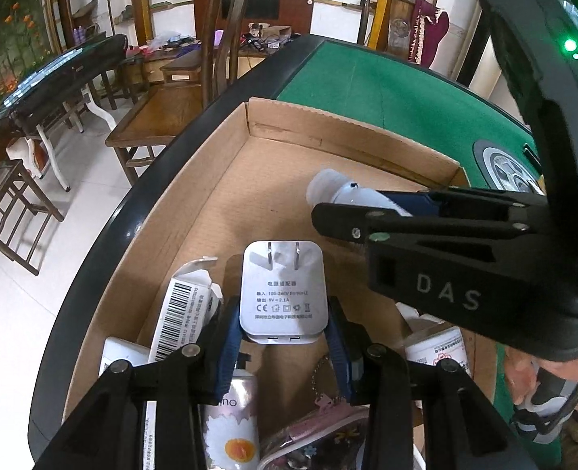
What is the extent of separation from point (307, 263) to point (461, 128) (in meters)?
0.381

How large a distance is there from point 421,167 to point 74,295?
299mm

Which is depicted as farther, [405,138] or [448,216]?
[405,138]

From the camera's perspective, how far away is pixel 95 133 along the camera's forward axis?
143.4 centimetres

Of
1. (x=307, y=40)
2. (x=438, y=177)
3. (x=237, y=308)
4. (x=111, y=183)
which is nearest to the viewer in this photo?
(x=237, y=308)

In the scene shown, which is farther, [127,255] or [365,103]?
[365,103]

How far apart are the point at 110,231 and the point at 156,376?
0.459 feet

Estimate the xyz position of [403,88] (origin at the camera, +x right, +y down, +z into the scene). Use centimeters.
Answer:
(20.4, -26.1, 35.3)

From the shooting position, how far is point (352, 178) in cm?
20.0

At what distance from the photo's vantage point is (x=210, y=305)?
105mm

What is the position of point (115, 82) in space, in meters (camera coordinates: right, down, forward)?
(-1.666, -1.493, 1.618)

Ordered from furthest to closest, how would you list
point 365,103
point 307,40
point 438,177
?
1. point 307,40
2. point 365,103
3. point 438,177

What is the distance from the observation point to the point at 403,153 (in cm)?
19.0

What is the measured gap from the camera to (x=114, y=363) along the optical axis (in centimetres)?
6.1

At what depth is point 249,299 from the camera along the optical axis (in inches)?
4.11

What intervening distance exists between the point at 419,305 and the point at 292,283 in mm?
60

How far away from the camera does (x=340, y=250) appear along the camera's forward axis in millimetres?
158

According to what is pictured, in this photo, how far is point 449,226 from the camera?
73 mm

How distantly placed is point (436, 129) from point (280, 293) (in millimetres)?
329

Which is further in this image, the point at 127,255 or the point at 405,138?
the point at 405,138

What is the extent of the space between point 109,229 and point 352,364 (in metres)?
0.187

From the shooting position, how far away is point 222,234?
0.160 meters

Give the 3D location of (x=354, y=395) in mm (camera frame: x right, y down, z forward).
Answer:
(21, 50, 65)
